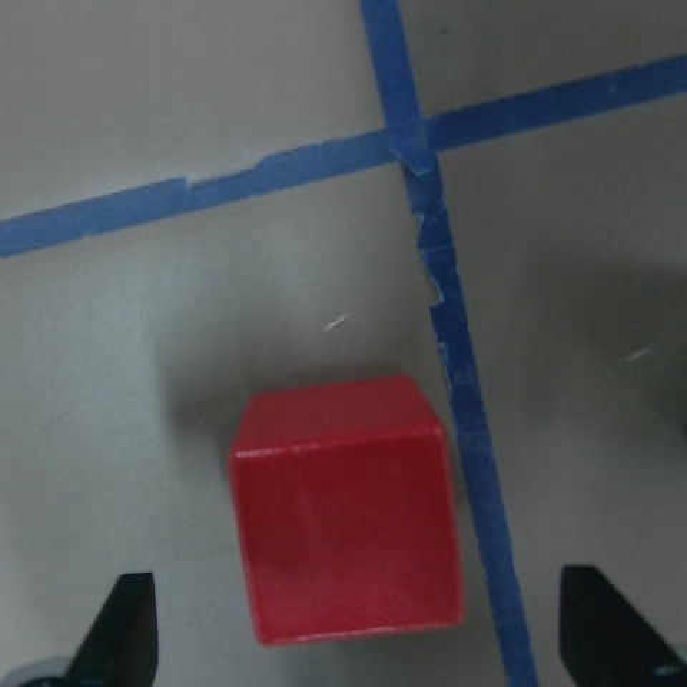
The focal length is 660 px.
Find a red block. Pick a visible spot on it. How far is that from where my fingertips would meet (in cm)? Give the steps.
Where the fingertips would meet: pixel (353, 584), depth ≈ 16.0 cm
Red block: pixel (341, 471), depth ≈ 14.4 cm
Forward = object depth − fingertip depth = 14.4 − 16.0 = -1.6 cm
Right of the fingertips ≈ -0.4 cm
Down from the fingertips ≈ -3.0 cm
Distance = √(forward² + right² + down²) = √((-1.6)² + (-0.4)² + (-3.0)²) = 3.4 cm
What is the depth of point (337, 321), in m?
0.190
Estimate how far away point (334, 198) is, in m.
0.184
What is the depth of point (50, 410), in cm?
19.6
